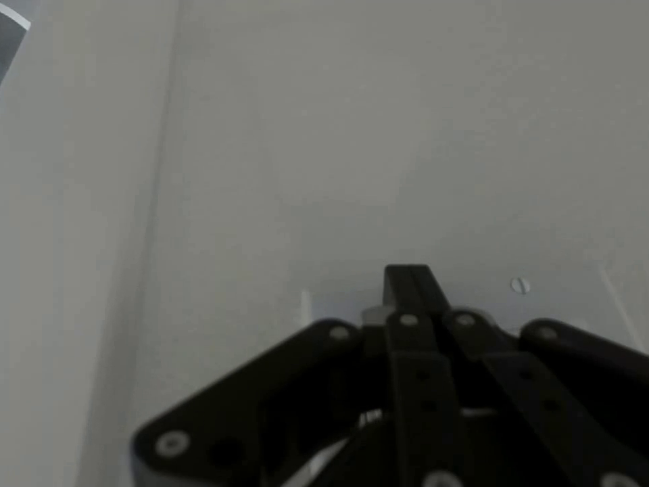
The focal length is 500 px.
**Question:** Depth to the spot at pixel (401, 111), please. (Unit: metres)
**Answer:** 0.250

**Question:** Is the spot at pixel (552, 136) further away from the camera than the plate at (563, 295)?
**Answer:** Yes

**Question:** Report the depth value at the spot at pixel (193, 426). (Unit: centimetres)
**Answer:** 8.8

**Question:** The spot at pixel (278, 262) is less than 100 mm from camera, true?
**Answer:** No

